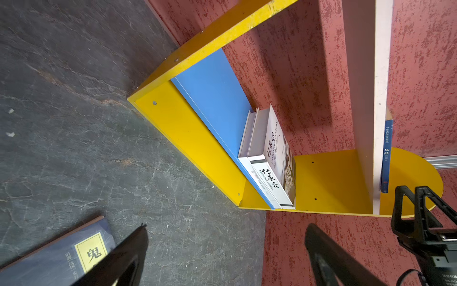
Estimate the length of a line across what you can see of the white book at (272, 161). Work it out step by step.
Physical span ~ 29.0 cm
Edge pixels: (254, 119), (292, 209)
Apparent span = sqrt((292 - 254)**2 + (209 - 119)**2) = 98 px
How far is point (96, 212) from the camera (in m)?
0.266
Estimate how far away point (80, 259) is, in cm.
22.9
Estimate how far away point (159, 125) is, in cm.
38.1
